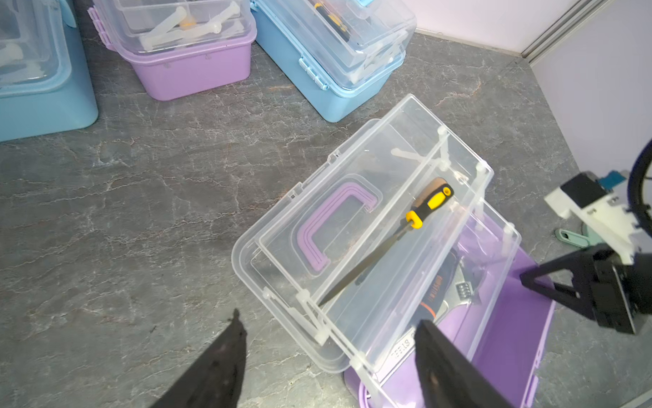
[request] Is it the spot at pixel 45,74 or the spot at pixel 106,233 that's farther from the camera?
(A) the spot at pixel 45,74
(B) the spot at pixel 106,233
[reply] B
[request] Report the depth value at the spot at pixel 70,232.
(A) 248 mm
(B) 544 mm
[reply] A
[request] What's the as-the-crow-flies distance from the spot at pixel 138,221 to the spot at pixel 106,233?
(A) 30 mm
(B) 56 mm
(C) 16 mm
(D) 105 mm
[reply] A
[request] Checking: how far is the spot at pixel 138,221 from my camera right now?
(A) 166 mm
(B) 269 mm
[reply] B
[request] How far is the spot at pixel 212,210 from me, looking through this camera?
(A) 189 mm
(B) 295 mm
[reply] B
[request] What's the distance from my viewpoint to the spot at pixel 65,62?
(A) 224 mm
(B) 643 mm
(C) 379 mm
(D) 132 mm
[reply] A
[request] In the actual world, the spot at pixel 45,74 is how far from the spot at pixel 212,210?
(A) 183 mm
(B) 125 mm
[reply] A
